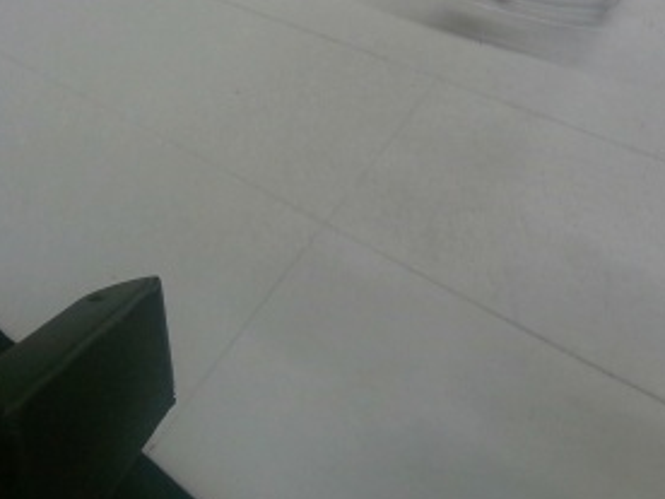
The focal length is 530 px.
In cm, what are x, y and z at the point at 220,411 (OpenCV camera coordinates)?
(-4.0, 5.9, 19.4)

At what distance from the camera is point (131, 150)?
0.266 meters

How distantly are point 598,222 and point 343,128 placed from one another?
11.8 cm

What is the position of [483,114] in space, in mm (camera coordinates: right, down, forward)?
(68, -61, 231)

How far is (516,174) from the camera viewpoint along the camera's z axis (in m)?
0.213

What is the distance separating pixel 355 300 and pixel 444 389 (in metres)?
0.048

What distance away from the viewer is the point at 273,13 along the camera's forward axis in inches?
11.59

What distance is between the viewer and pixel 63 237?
24.8cm

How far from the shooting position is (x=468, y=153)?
0.731 feet

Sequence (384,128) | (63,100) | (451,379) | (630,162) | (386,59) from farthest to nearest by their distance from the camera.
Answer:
(63,100) → (386,59) → (384,128) → (630,162) → (451,379)

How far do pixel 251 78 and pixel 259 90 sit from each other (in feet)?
0.034

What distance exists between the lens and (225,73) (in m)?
0.279

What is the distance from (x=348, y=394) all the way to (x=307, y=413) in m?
0.016

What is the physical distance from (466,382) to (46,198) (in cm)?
21.2

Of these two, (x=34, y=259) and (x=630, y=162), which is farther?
(x=34, y=259)

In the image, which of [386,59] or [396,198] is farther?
[386,59]

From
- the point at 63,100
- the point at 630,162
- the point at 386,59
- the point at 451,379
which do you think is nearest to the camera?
the point at 451,379

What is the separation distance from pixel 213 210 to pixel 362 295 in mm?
81

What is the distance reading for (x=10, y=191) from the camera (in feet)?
0.882

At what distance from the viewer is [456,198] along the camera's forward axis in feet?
0.700

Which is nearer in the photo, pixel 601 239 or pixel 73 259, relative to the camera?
pixel 601 239

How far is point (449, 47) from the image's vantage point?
255 mm

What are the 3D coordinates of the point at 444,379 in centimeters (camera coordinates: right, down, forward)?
(3.9, 4.6, 18.0)
